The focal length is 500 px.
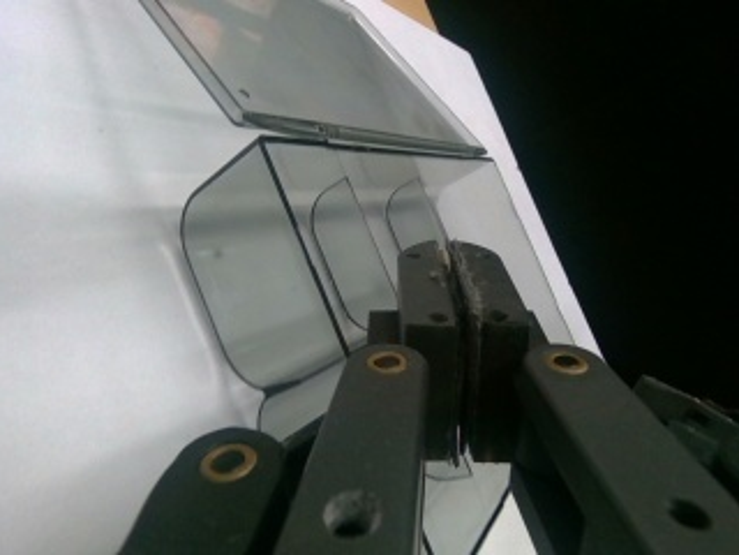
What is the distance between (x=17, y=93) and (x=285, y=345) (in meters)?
0.10

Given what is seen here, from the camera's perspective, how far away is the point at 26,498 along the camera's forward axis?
0.10 metres

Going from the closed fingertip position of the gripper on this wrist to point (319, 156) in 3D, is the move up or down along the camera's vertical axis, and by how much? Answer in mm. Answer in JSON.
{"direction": "up", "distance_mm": 39}

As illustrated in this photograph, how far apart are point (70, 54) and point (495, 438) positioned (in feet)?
0.52

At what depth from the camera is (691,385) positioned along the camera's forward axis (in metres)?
0.94

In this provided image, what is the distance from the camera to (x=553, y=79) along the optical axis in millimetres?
1023

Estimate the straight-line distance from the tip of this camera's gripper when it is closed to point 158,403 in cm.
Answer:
7.8

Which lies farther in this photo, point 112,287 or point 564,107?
point 564,107

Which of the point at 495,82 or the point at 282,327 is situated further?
the point at 495,82

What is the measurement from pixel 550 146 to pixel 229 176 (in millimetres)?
1038

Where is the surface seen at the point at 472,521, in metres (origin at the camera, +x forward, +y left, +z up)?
(0.144, -0.030, -0.071)

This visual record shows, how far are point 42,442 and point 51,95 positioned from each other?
9.2 cm

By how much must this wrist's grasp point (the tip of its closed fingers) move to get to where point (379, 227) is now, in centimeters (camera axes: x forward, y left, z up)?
(13.0, 1.0, 2.6)

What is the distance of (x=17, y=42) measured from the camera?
0.456ft

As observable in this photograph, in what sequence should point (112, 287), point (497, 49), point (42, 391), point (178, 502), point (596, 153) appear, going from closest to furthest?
point (178, 502)
point (42, 391)
point (112, 287)
point (596, 153)
point (497, 49)

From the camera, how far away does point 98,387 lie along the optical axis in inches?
4.80

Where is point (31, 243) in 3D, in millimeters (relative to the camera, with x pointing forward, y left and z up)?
(122, 80, 8)

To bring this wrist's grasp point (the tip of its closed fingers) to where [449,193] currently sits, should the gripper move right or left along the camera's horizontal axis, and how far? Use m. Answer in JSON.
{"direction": "right", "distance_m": 0.030}

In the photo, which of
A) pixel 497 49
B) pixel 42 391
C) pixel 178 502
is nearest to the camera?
pixel 178 502

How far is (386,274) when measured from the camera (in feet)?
0.76

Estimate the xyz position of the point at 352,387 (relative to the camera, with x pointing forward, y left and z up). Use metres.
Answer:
(0.068, 0.002, -0.015)

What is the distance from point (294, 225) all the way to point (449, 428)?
0.07 m

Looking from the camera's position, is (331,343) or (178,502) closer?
(178,502)

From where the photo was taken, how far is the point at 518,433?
0.08 metres

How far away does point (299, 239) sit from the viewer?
128 millimetres

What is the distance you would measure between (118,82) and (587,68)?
1035mm

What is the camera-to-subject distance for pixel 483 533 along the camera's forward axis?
0.14m
